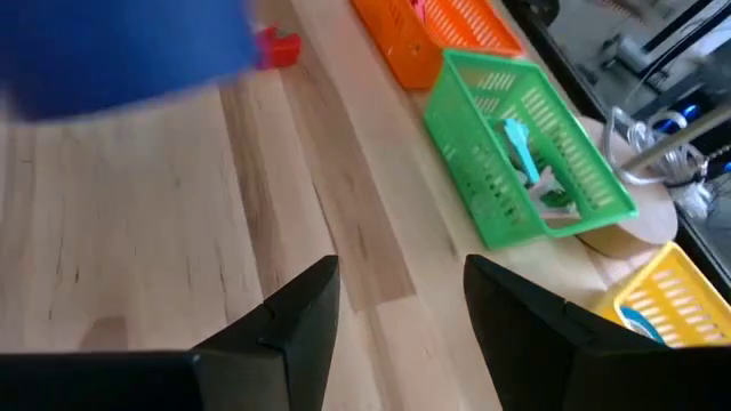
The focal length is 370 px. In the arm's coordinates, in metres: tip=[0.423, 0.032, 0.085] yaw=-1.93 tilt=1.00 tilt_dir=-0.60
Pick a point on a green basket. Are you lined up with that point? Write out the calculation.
Green basket: at (491, 89)
Spot straight below the gripper: (326, 345)
Gap right in the picture ~ 0.124 m
Gap up in the picture ~ 0.217 m
Picture right, in the arm's axes = (cos(yaw), sin(yaw)) = (cos(-1.93), sin(-1.93)) = (-0.352, -0.936)
Picture up, in the arm's axes = (-sin(yaw), cos(yaw)) = (0.936, -0.352)
Move = gap right * picture right + gap up * picture up = 0.124 * (-0.352, -0.936) + 0.217 * (0.936, -0.352) = (0.159, -0.192) m
Target = tip + move = (0.423, 0.032) + (0.159, -0.192) = (0.582, -0.160) m
Distance to move = sqrt(0.159**2 + (-0.192)**2) = 0.249 m
Lined up (within 0.02 m)? 0.249 >= 0.02, so no
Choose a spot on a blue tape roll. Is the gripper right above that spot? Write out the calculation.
Blue tape roll: at (97, 55)
Spot straight below the gripper: (326, 345)
Gap right in the picture ~ -0.081 m
Gap up in the picture ~ 0.020 m
Picture right, in the arm's axes = (cos(yaw), sin(yaw)) = (cos(-1.93), sin(-1.93)) = (-0.352, -0.936)
Picture up, in the arm's axes = (-sin(yaw), cos(yaw)) = (0.936, -0.352)
Move = gap right * picture right + gap up * picture up = -0.081 * (-0.352, -0.936) + 0.020 * (0.936, -0.352) = (0.047, 0.069) m
Target = tip + move = (0.423, 0.032) + (0.047, 0.069) = (0.470, 0.101) m
Distance to move = sqrt(0.047**2 + 0.069**2) = 0.083 m
Lined up (within 0.02 m)? 0.083 >= 0.02, so no
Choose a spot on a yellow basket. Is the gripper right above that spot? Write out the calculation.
Yellow basket: at (668, 292)
Spot straight below the gripper: (326, 345)
Gap right in the picture ~ 0.248 m
Gap up in the picture ~ 0.051 m
Picture right, in the arm's axes = (cos(yaw), sin(yaw)) = (cos(-1.93), sin(-1.93)) = (-0.352, -0.936)
Picture up, in the arm's axes = (-sin(yaw), cos(yaw)) = (0.936, -0.352)
Move = gap right * picture right + gap up * picture up = 0.248 * (-0.352, -0.936) + 0.051 * (0.936, -0.352) = (-0.040, -0.250) m
Target = tip + move = (0.423, 0.032) + (-0.040, -0.250) = (0.383, -0.218) m
Distance to move = sqrt((-0.040)**2 + (-0.250)**2) = 0.253 m
Lined up (within 0.02 m)? 0.253 >= 0.02, so no
